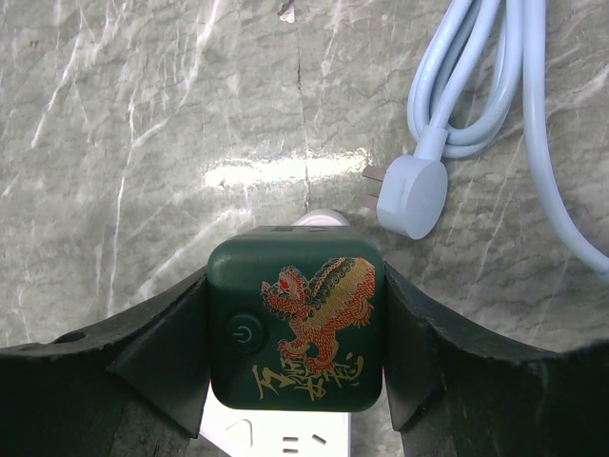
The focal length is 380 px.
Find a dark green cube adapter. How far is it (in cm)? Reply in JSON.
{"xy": [297, 308], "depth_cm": 11.5}
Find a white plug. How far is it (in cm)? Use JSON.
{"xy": [411, 200], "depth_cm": 15.7}
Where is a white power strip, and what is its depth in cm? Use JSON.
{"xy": [244, 433], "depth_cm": 18.2}
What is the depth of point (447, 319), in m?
0.09
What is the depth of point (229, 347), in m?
0.12
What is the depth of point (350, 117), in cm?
19.5
